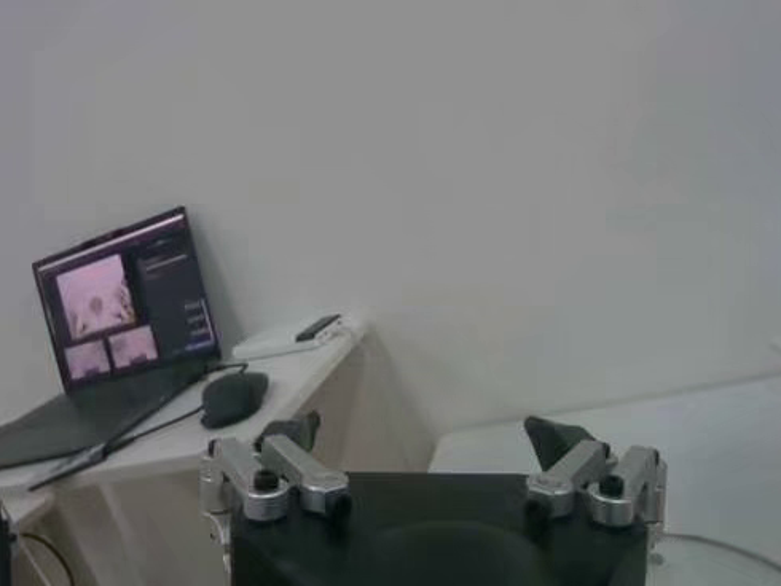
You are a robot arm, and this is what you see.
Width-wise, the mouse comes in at 0.066 m.
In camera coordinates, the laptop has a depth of 0.905 m.
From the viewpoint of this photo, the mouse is 0.565 m away.
